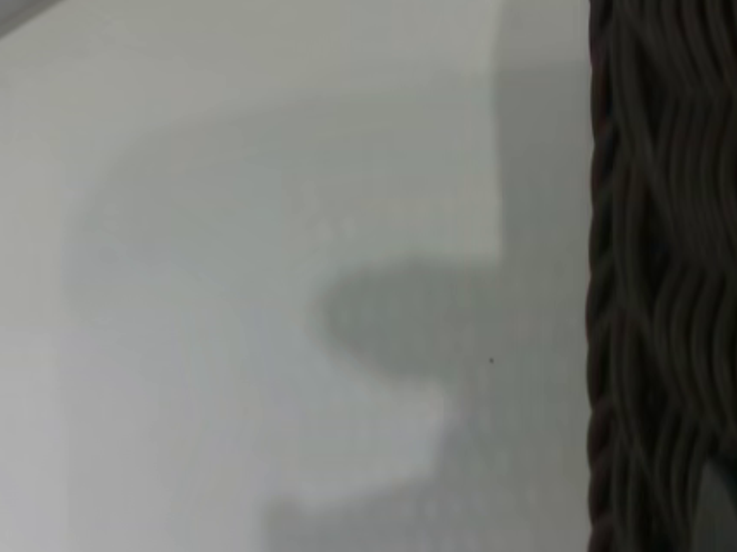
(1) How far off is the spot at (451, 171) from the spot at (568, 426)? (Unit: millimetres)
Solution: 81 millimetres
(2) Please tell me the depth of the spot at (544, 401) as seen from the camera. (Unit: millimetres)
Solution: 297 millimetres
(3) How far away does the spot at (409, 209) sit from the point where this was shot? (Unit: millimetres)
Solution: 310 millimetres
